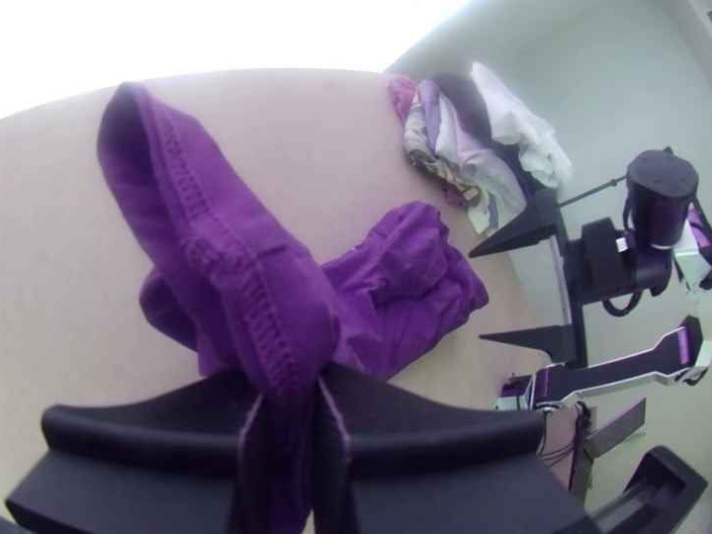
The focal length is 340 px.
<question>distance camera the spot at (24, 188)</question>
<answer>Approx. 7.2 in.</answer>
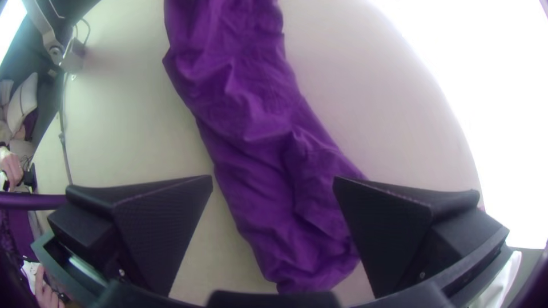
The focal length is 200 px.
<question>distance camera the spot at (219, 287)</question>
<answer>Approx. 8.2 in.</answer>
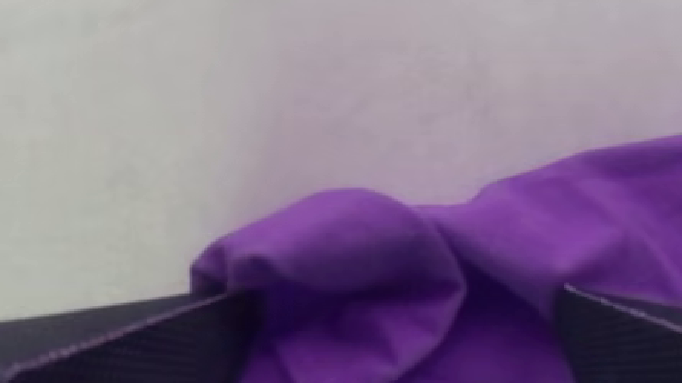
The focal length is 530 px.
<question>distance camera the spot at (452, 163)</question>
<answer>Approx. 5.6 in.</answer>
